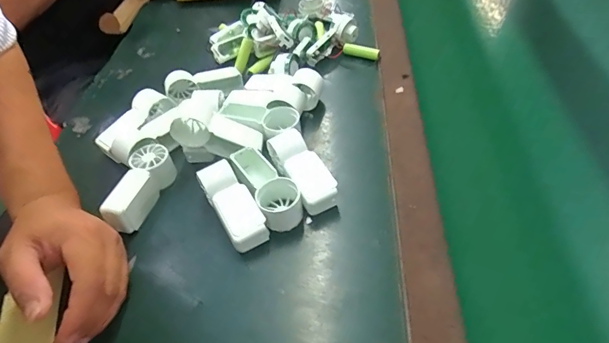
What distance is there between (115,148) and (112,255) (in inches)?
5.88

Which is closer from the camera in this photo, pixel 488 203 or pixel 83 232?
pixel 83 232

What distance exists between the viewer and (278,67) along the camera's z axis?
511 millimetres

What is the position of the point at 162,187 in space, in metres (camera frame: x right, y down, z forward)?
(-0.149, 0.017, 0.431)

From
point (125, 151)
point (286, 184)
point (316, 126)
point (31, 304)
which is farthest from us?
point (316, 126)

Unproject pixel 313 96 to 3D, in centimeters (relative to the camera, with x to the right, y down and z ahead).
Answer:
(1.1, -8.9, 49.1)

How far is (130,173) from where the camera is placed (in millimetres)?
407

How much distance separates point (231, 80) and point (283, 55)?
7.3 centimetres

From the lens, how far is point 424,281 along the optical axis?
0.34m

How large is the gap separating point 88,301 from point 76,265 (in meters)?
0.03

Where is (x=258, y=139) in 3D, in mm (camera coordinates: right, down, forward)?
(-50, -34, 442)

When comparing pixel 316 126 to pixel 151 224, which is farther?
pixel 316 126

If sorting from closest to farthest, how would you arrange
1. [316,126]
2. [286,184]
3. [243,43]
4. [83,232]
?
[83,232]
[286,184]
[316,126]
[243,43]

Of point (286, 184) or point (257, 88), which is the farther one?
point (257, 88)

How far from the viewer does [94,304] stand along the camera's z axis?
30.4cm

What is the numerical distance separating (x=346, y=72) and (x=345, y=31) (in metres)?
0.06

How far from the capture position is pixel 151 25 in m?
0.71

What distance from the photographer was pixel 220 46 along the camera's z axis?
53.9cm

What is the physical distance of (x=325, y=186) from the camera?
14.95 inches

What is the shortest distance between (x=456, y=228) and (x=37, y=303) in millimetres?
369

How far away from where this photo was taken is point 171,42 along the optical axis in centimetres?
68.1

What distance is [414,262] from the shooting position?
0.35 meters

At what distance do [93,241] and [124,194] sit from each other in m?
0.10
